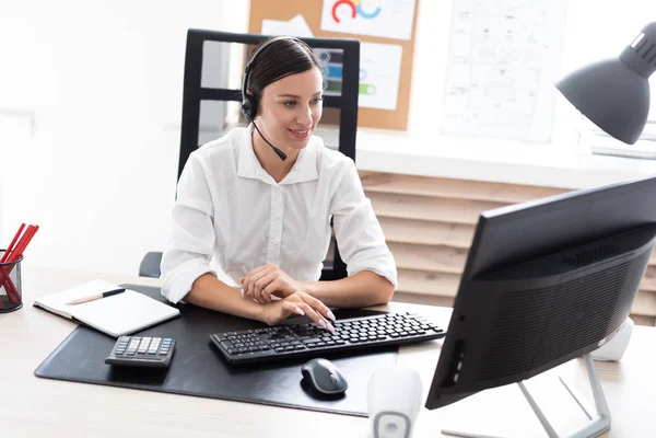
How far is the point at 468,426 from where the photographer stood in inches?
41.9

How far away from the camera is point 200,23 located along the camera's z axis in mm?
2518

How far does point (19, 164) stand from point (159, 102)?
2.04 ft

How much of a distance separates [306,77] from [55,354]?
733 mm

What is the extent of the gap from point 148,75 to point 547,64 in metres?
1.44

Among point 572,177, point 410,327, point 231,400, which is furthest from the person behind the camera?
point 572,177

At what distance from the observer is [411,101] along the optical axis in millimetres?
2715

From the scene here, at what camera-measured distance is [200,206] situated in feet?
5.09

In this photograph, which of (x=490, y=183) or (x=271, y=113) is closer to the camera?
(x=271, y=113)

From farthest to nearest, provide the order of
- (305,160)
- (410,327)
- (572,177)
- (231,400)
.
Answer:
1. (572,177)
2. (305,160)
3. (410,327)
4. (231,400)

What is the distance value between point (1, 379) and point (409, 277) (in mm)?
1672

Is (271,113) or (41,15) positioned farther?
(41,15)

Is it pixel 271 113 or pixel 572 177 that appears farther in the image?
pixel 572 177

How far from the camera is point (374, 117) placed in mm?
2705

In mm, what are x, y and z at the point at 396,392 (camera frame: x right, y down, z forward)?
(92, 232, 979)

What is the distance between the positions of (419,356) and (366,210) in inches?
18.4

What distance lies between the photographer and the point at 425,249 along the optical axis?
101 inches

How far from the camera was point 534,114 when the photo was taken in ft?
8.90

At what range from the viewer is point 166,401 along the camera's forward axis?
1.07 m

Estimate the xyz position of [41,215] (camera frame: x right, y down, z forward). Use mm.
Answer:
(-1103, -15, 2805)

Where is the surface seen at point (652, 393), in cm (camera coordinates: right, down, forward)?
(54, 29, 122)

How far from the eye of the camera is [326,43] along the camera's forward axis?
1738 mm

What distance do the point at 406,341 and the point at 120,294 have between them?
0.57 metres
